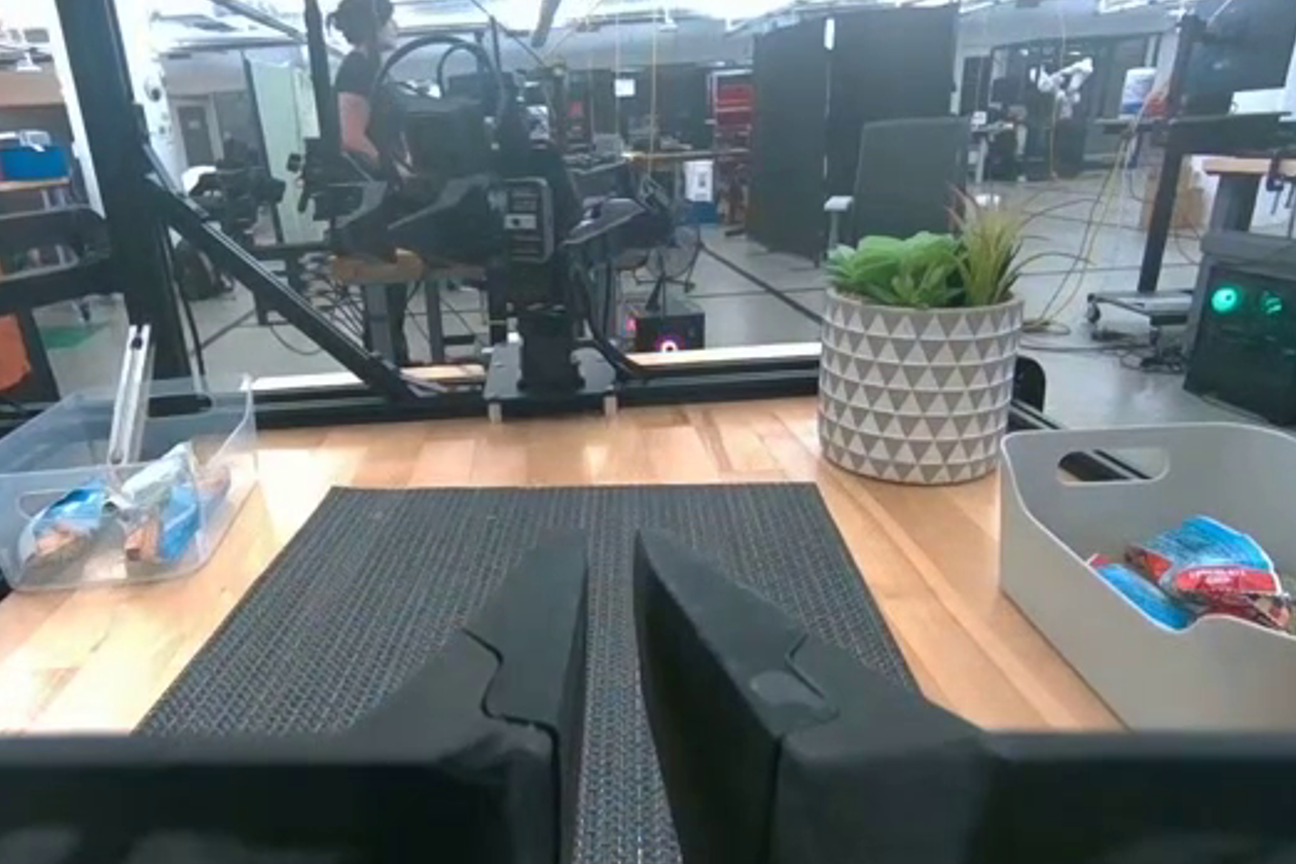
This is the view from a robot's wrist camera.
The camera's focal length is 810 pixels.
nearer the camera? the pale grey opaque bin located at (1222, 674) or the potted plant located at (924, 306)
Pretty sure it's the pale grey opaque bin.
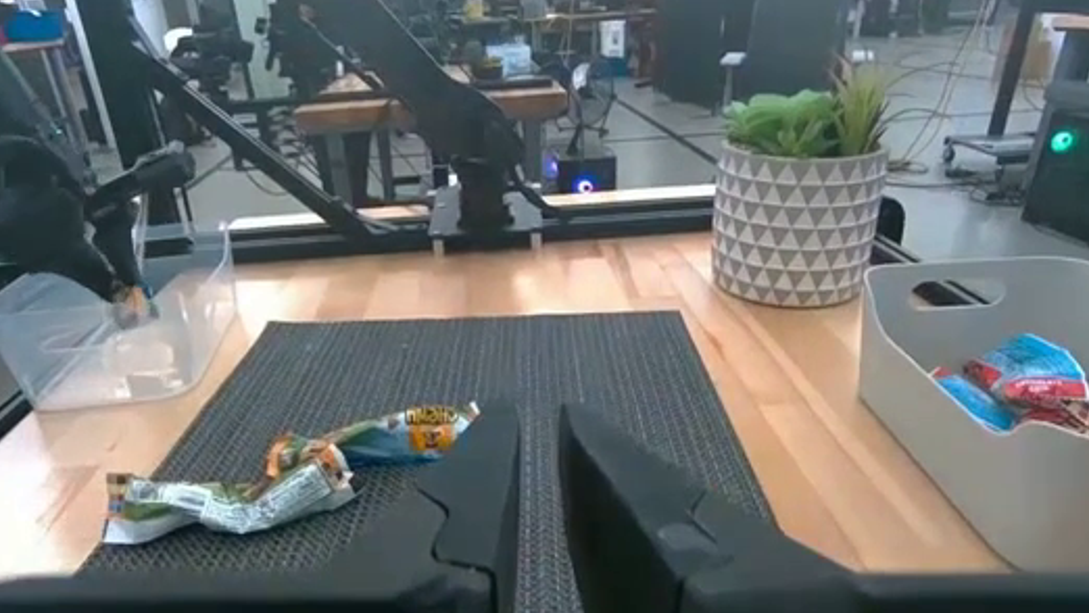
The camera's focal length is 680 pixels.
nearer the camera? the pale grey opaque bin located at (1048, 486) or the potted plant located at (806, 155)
Pretty sure it's the pale grey opaque bin.
